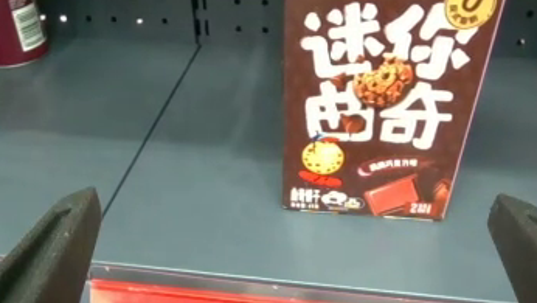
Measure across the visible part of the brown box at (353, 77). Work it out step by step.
True span ~ 8.3 cm
Edge pixels: (285, 75), (480, 81)
Apparent span = sqrt((480 - 285)**2 + (81 - 75)**2) = 195 px
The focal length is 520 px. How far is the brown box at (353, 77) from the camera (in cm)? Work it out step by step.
Depth = focal length * true span / apparent span = 520 * 8.3 / 195 = 22.1 cm
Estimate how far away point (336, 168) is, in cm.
25.5
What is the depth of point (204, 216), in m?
0.279
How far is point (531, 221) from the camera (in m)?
0.107
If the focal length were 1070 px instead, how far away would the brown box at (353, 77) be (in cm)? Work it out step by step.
Depth = focal length * true span / apparent span = 1070 * 8.3 / 195 = 45.5 cm
